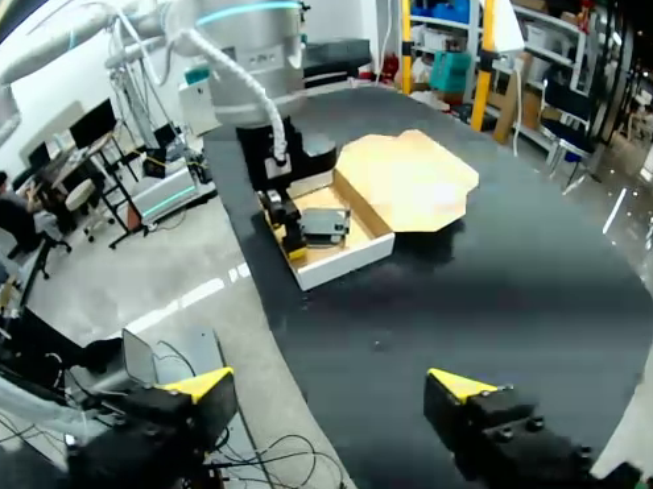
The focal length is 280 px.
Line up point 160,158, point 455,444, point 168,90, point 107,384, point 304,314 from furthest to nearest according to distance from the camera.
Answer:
point 168,90, point 160,158, point 107,384, point 304,314, point 455,444

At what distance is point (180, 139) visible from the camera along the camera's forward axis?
5.983 ft

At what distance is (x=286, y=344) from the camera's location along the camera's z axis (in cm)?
32.2

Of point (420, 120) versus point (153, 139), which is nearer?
point (420, 120)

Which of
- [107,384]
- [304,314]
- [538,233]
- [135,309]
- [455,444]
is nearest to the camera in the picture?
[455,444]

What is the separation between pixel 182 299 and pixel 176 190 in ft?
2.52

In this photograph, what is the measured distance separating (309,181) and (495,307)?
370 mm

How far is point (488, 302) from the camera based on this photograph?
0.33 meters

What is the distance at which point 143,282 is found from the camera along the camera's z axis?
4.529ft

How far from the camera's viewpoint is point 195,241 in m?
1.55

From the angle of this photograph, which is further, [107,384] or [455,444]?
[107,384]

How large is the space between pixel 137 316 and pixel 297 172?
1431 millimetres

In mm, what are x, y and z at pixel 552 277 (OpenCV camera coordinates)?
(374, 45, 343)

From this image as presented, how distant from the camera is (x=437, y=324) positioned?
31.9 cm

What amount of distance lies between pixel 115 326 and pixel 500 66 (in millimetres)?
3799

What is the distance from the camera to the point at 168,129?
174.9 cm

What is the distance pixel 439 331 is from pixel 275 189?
0.865 feet

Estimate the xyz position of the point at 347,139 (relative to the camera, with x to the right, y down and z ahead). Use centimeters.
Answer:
(5.2, -26.3, 65.0)

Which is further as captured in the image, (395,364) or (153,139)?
(153,139)

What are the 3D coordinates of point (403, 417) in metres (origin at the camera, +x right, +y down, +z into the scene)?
(0.084, 0.186, 0.250)

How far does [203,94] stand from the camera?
240.2 centimetres

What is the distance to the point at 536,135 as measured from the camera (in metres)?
2.00

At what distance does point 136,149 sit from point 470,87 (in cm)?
380.1
